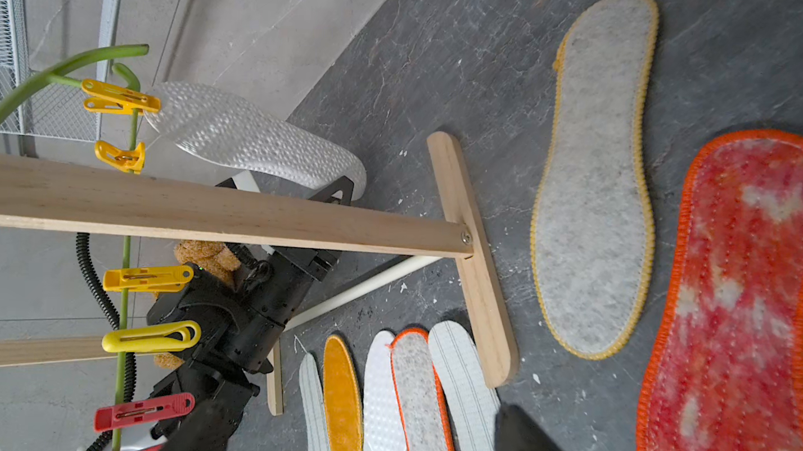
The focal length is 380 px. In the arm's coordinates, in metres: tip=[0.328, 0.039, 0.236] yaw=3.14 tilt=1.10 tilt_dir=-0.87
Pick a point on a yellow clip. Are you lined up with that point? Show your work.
Yellow clip: at (118, 99)
Where the gripper would land if it went straight down: (657, 368)
Offset right in the image ~ -0.267 m
Offset up in the image ~ 0.191 m
Image right, in the arm's axes = (cos(yaw), sin(yaw)) = (cos(3.14), sin(3.14)) = (-1.000, 0.002)
Image up, in the arm's axes = (-sin(yaw), cos(yaw)) = (-0.002, -1.000)
Move = offset right * image right + offset up * image up = -0.267 * (-1.000, 0.002) + 0.191 * (-0.002, -1.000) = (0.267, -0.192) m
Target = tip + move = (0.328, 0.039) + (0.267, -0.192) = (0.595, -0.153) m
Length of the move = sqrt(0.267**2 + (-0.192)**2) = 0.329 m
Lined up (within 0.02 m)? 0.329 >= 0.02, so no
